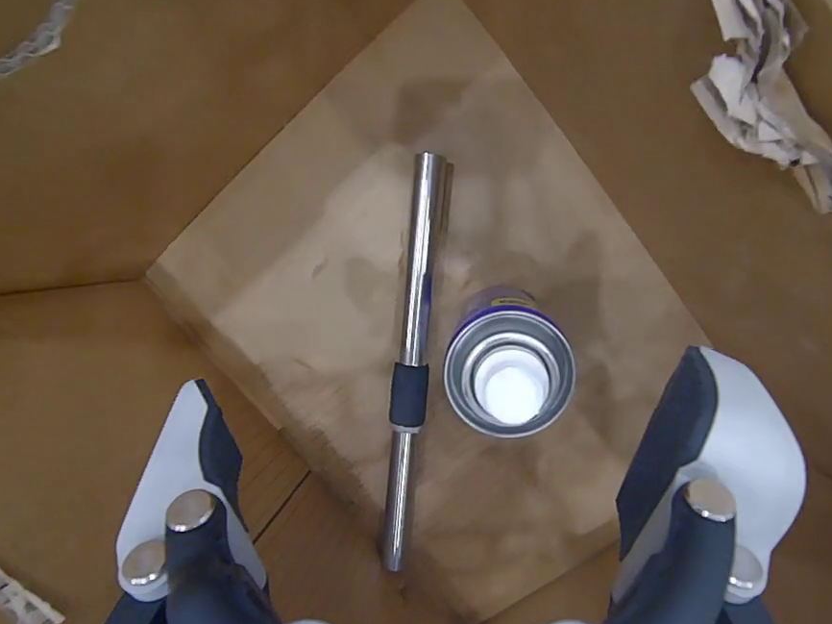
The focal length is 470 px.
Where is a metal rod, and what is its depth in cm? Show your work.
Position in the image: (415, 306)
Edge pixels: (391, 571), (434, 153)
Apparent size = √((434 − 391)² + (571 − 153)²) = 420 px
Physical size ≈ 22.7 cm
Depth = focal length × physical size ÷ apparent size = 470 × 22.7 ÷ 420 = 25.4 cm
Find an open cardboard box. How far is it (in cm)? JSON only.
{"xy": [34, 231], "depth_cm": 16.1}
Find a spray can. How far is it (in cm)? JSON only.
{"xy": [512, 378], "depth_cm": 14.2}
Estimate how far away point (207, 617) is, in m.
0.067
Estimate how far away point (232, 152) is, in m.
0.214
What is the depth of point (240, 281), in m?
0.247
